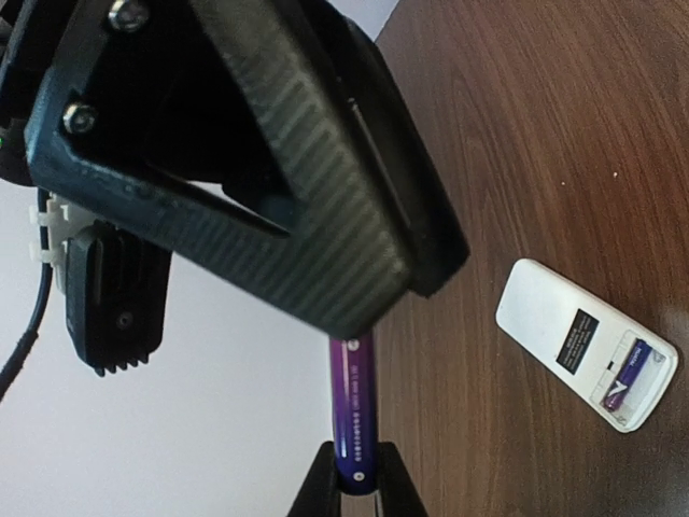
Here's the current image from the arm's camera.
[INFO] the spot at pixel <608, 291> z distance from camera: 0.181 m
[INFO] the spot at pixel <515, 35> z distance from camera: 0.251 m
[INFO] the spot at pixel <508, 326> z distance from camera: 0.238 m
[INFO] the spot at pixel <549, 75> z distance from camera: 0.221 m
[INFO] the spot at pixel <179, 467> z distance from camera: 0.526 m
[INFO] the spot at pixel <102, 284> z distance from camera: 0.099 m
